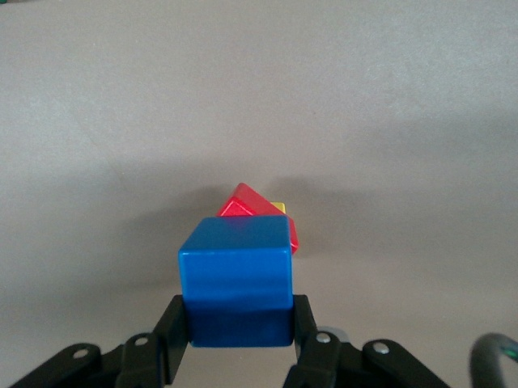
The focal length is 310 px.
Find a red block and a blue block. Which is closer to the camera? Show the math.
Red block: pixel (245, 201), depth ≈ 19.1 cm
Blue block: pixel (235, 259), depth ≈ 14.1 cm
Comparison: 14.1 < 19.1
Closer: blue block
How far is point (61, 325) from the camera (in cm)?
32.3
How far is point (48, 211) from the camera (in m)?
0.294
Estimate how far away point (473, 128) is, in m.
0.260
